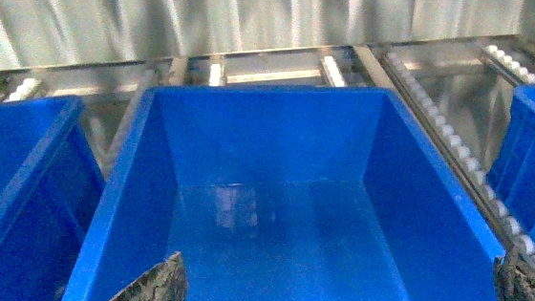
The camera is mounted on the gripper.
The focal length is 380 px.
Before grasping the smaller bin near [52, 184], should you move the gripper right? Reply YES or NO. NO
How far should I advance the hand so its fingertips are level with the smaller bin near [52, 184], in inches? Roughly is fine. 11
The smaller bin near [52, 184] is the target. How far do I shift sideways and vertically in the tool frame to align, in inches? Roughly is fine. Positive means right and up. (-11, -5)
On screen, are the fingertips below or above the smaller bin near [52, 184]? below
